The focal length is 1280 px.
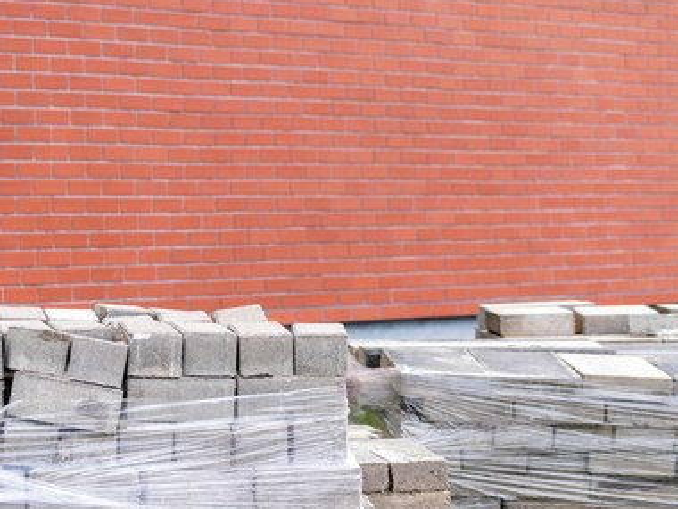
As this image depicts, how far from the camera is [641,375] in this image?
643cm

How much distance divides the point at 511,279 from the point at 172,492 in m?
5.73

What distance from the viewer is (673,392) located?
6.46 meters

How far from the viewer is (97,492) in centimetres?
483

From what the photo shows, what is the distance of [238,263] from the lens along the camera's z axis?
8932 millimetres

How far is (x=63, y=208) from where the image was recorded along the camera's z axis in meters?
8.31

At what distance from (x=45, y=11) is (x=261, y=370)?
13.2 ft

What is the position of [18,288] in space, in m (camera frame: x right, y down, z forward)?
(-2.04, 0.22, 8.22)

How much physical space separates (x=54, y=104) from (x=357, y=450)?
3.62 m

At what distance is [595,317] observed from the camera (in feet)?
25.8

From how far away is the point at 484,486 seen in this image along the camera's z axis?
20.8 feet

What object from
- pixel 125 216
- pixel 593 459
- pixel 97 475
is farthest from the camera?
pixel 125 216

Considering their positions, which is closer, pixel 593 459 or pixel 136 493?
pixel 136 493

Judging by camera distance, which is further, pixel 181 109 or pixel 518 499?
pixel 181 109

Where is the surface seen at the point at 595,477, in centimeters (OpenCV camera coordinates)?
(127, 110, 638)

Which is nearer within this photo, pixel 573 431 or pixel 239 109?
pixel 573 431

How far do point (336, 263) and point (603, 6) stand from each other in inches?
126

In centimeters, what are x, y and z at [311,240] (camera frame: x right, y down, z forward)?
(-20, -10, 923)

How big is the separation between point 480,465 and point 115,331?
218cm

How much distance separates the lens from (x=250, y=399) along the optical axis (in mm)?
4961

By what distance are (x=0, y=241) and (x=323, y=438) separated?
12.5ft

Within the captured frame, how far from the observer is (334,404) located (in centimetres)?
507

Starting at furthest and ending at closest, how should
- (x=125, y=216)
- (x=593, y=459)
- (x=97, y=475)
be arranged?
(x=125, y=216) → (x=593, y=459) → (x=97, y=475)
